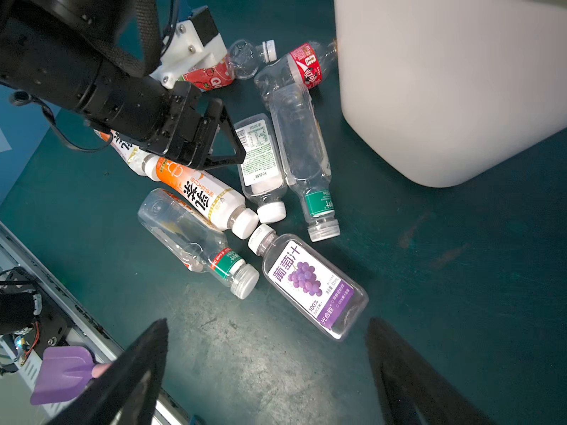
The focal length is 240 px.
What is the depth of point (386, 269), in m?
0.304
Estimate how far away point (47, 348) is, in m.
0.391
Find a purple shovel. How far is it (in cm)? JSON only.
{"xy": [68, 369], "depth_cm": 38.4}
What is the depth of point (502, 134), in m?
0.177
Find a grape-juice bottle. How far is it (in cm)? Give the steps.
Pixel: (316, 287)
Endpoints: (287, 299), (322, 256)
Apparent size = sqrt((322 - 287)^2 + (299 - 256)^2) = 55 px
Physical size: about 6.5 cm
Distance from the camera = focal length * physical size / apparent size = 240 * 6.5 / 55 = 28.4 cm
